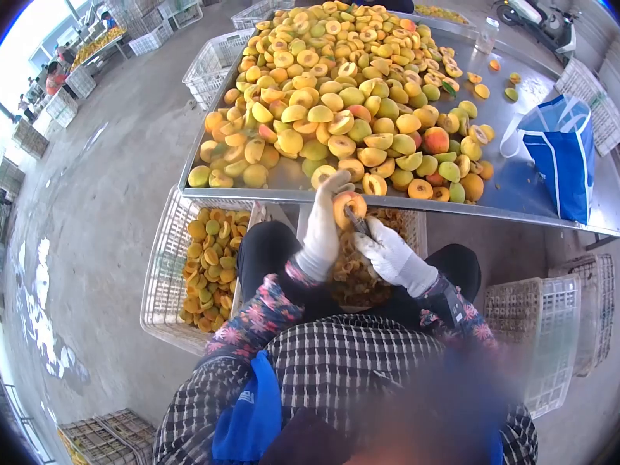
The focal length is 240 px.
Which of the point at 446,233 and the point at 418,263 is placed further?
the point at 446,233

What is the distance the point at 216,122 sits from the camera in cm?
57.2

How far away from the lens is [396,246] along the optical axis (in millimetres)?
324

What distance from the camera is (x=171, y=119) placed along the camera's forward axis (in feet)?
4.142

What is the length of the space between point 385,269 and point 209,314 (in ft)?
2.497

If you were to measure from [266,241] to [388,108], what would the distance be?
0.431 metres

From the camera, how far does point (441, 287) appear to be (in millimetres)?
272

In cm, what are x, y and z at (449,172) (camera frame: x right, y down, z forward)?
(30.8, -13.2, 45.1)

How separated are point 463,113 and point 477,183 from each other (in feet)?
0.771

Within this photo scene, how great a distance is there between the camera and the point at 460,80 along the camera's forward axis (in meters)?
0.629

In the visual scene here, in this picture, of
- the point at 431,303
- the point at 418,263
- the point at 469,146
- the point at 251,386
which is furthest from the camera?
the point at 469,146

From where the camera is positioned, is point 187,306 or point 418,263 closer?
point 418,263

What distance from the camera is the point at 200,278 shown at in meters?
0.794

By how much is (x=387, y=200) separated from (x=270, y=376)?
14.98 inches

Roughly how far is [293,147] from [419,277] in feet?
1.228

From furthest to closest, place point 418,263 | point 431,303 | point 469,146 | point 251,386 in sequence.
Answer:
point 469,146
point 418,263
point 431,303
point 251,386

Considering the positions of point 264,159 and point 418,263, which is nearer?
point 418,263

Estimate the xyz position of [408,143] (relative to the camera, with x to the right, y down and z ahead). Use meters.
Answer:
(0.217, -0.195, 0.470)

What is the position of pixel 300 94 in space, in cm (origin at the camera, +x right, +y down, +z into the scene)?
(-2.5, -32.7, 49.8)

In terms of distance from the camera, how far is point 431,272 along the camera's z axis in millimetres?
319

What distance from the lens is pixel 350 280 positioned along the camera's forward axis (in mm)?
623

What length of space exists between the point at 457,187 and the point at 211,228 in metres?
0.798

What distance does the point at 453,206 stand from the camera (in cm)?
43.8
